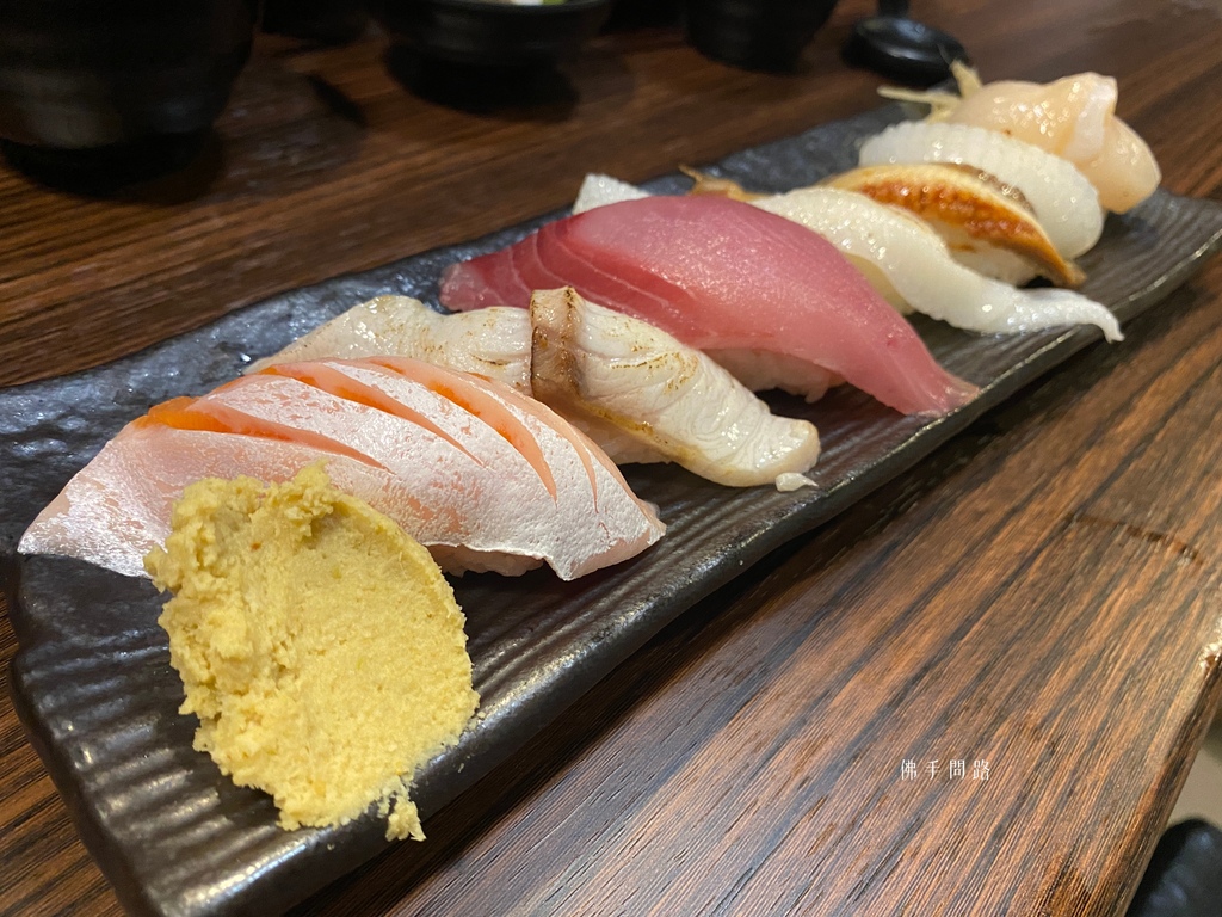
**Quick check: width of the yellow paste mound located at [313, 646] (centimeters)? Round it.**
It measures about 3 centimeters.

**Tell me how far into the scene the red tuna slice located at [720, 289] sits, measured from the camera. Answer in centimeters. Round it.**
Approximately 17 centimeters.

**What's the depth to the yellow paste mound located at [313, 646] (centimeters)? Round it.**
Close to 11 centimeters.

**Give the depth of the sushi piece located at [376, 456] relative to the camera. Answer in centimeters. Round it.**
Approximately 13 centimeters.

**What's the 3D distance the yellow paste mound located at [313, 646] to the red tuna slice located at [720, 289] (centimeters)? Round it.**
9 centimeters or so.

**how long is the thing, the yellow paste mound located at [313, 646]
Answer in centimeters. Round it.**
About 4 centimeters, I think.

